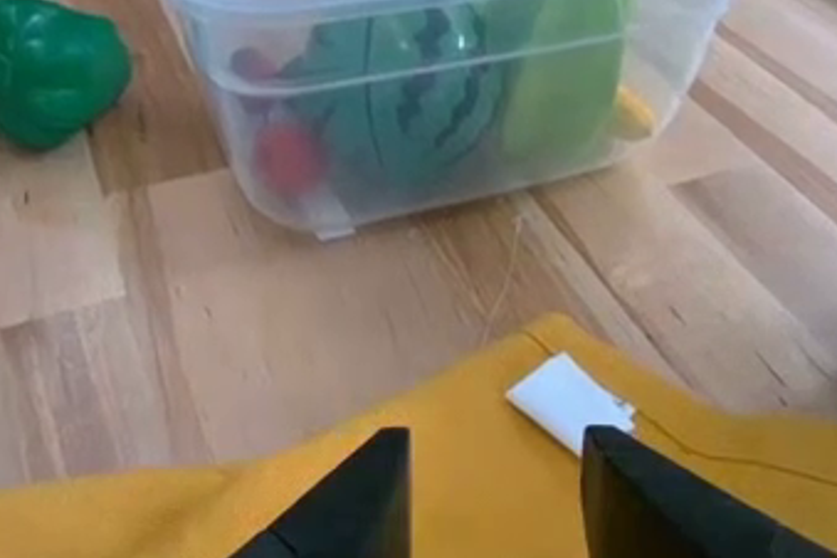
Determine whether the striped melon seen at [428, 97] is within 7 cm of the end-effector fingertips.
a: Yes
b: No
b

